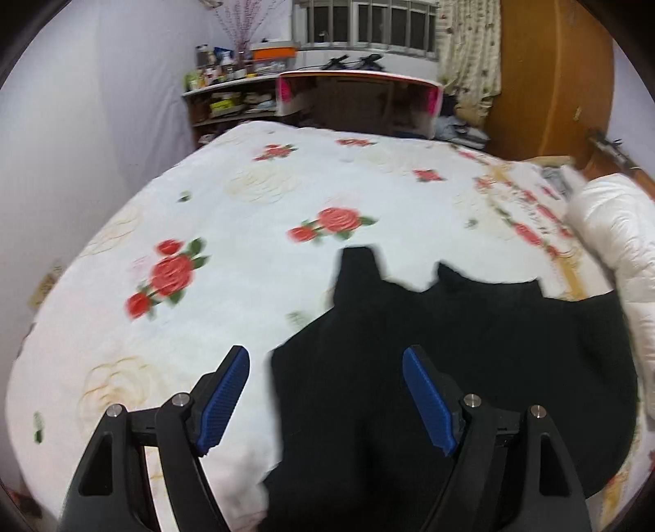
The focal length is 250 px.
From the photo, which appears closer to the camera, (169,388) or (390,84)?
(169,388)

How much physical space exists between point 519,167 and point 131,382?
1.58 metres

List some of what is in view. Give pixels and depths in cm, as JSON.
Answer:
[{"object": "bed", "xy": [246, 196], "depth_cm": 55.9}]

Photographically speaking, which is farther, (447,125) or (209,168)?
(447,125)

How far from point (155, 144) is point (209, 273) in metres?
1.37

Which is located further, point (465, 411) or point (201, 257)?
point (201, 257)

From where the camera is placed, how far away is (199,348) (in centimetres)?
30.0

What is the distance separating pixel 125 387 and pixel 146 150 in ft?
4.72

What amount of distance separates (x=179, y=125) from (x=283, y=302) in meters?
1.67

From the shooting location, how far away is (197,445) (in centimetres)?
5.5

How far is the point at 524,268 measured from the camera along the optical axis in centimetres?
42.4

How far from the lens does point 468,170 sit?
2.556 feet

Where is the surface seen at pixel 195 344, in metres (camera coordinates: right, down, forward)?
(-0.173, 0.085, 0.302)

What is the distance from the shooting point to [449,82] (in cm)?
119.4

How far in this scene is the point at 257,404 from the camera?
0.26 metres

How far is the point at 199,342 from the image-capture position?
30.5 cm

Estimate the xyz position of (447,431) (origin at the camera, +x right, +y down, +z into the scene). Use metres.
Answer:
(0.038, 0.046, 0.060)

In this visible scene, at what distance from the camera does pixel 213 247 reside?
1.407ft
